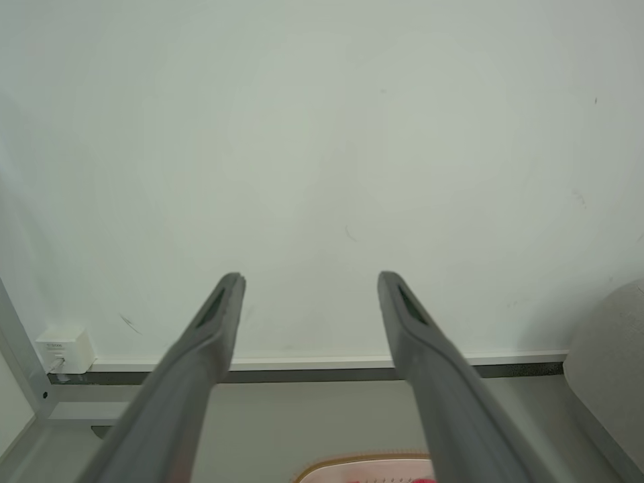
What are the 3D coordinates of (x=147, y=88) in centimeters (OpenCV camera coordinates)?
(-28.0, -24.7, 51.3)

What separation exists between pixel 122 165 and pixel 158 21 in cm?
23.5

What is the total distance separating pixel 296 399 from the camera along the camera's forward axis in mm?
709

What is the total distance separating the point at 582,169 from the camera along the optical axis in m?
0.602

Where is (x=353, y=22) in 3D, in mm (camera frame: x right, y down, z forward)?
(47, -328, 498)

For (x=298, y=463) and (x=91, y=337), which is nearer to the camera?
(x=298, y=463)

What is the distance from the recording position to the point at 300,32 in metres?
0.499

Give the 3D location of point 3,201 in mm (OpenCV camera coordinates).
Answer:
(-600, -77, 564)

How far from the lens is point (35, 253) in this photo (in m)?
0.606

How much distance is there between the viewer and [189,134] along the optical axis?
543 millimetres

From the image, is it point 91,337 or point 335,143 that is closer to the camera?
point 335,143

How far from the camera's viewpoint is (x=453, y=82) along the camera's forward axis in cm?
53.8

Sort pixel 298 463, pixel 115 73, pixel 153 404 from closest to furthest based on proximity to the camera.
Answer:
pixel 153 404 → pixel 115 73 → pixel 298 463

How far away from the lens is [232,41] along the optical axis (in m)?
0.498

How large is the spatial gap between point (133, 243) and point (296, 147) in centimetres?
36.5

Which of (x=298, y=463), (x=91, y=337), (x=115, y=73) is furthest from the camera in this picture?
(x=91, y=337)

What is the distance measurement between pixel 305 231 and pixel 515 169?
0.389 metres

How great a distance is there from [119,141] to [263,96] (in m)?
0.259

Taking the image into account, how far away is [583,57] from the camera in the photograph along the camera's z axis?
532 mm

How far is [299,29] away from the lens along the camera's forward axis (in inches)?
19.57

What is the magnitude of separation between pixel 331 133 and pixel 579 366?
0.615 meters

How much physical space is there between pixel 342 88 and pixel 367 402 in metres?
0.627

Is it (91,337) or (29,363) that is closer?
(29,363)
